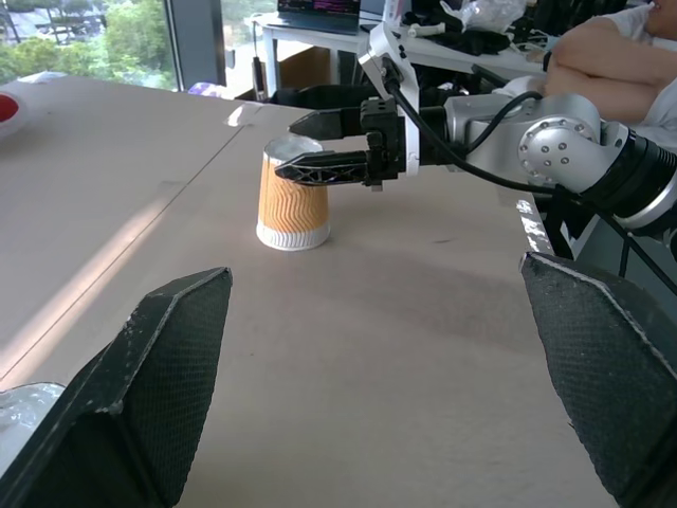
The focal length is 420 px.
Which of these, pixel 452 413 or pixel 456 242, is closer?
pixel 452 413

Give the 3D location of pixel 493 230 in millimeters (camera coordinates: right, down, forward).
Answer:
(165, -29, 447)

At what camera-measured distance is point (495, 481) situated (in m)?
0.238

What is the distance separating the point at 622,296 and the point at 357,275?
0.310 meters

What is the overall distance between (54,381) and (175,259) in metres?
0.137

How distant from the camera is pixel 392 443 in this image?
9.96 inches

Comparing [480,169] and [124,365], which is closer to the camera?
[124,365]

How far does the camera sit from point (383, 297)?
0.357 metres

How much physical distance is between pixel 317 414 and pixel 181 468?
205 millimetres

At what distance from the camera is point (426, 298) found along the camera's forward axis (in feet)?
1.171

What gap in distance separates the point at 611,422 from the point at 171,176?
0.504m

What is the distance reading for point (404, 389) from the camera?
28.3 cm

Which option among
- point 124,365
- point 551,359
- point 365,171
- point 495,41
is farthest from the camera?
point 495,41

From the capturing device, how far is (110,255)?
0.376 meters

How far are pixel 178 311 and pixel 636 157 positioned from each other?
33.0 cm

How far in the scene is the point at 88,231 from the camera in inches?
15.85

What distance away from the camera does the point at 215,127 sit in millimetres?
610

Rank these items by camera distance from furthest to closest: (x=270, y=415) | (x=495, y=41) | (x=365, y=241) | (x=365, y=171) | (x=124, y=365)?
(x=495, y=41), (x=365, y=241), (x=365, y=171), (x=270, y=415), (x=124, y=365)

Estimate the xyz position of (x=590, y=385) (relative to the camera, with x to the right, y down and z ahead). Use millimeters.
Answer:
(45, 23, 74)

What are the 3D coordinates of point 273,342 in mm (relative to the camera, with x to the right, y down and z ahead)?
(-49, 64, 311)

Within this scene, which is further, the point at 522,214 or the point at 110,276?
the point at 522,214

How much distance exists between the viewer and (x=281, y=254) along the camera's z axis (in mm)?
393
